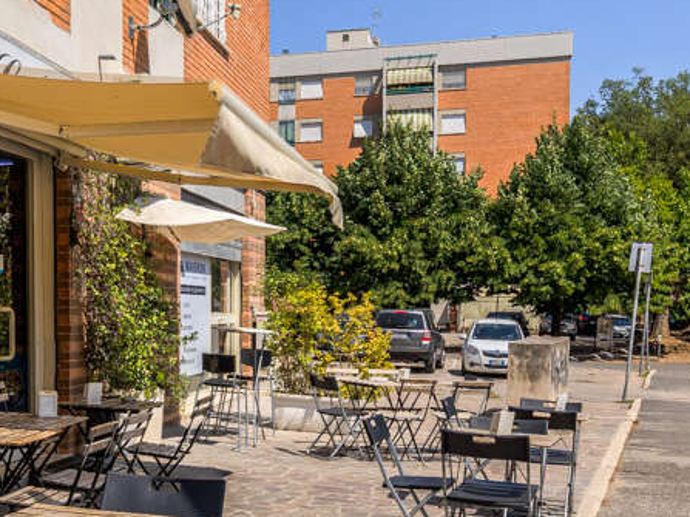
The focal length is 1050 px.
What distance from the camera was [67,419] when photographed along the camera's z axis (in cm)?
679

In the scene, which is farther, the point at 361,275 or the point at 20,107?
the point at 361,275

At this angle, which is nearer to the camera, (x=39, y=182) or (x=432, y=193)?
(x=39, y=182)

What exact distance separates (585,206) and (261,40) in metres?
23.8

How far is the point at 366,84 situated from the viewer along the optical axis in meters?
67.1

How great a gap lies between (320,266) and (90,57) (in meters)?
28.8

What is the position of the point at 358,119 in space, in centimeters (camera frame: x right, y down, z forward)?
(66, -864, 6720)

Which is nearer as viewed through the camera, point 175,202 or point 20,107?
point 20,107

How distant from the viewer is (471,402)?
63.6 ft

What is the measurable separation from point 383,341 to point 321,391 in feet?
3.42

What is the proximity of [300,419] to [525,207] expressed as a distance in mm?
27260

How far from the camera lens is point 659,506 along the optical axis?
9704 mm

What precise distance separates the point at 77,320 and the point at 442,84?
191 ft

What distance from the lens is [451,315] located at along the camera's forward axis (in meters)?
57.4

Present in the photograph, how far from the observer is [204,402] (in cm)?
1500

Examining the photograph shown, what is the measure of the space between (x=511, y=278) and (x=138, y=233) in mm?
28552

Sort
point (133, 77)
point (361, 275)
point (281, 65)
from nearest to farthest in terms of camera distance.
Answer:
point (133, 77) < point (361, 275) < point (281, 65)

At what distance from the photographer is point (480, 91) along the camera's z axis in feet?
218

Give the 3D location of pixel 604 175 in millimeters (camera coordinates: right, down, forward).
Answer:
(8865, -2917, 39794)

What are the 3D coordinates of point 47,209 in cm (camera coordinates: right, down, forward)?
(-292, -49, 1004)

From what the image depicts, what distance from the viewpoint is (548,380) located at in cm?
1812

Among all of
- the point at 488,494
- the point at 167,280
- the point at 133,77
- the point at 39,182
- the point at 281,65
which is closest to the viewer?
the point at 133,77

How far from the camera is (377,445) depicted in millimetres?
7012
